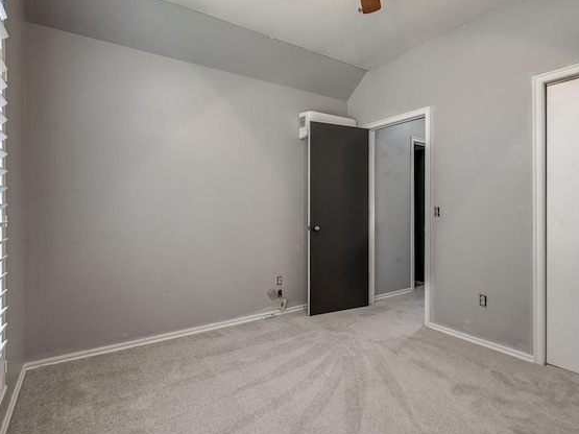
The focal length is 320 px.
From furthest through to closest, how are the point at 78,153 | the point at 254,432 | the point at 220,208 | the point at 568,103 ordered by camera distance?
the point at 220,208 → the point at 78,153 → the point at 568,103 → the point at 254,432

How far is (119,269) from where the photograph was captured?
8.75ft

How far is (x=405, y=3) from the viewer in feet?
7.91

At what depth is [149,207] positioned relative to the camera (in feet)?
9.14

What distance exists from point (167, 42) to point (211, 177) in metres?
1.17

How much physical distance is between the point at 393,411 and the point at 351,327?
4.14 ft

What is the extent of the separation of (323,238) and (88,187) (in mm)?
2155

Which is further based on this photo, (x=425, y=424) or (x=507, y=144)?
(x=507, y=144)

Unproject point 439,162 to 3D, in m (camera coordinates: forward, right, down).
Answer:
(2.89, 1.38, -0.50)

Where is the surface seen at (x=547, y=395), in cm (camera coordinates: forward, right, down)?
(187, 155, 108)

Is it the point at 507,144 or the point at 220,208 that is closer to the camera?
the point at 507,144

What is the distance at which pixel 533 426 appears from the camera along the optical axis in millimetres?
1619

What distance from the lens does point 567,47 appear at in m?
2.10

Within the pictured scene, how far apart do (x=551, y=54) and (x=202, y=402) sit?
3253mm

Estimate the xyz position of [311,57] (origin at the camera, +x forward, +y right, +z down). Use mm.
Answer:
(3266, 230, -1626)

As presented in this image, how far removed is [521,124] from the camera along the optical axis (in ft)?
7.66

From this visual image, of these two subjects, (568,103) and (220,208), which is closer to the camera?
(568,103)

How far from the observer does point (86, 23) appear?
7.94ft

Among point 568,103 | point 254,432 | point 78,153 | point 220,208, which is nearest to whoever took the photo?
point 254,432

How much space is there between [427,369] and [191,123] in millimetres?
2755

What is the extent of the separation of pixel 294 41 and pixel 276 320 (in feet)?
8.91

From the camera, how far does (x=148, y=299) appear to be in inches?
110

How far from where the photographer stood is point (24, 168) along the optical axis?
2.32 m
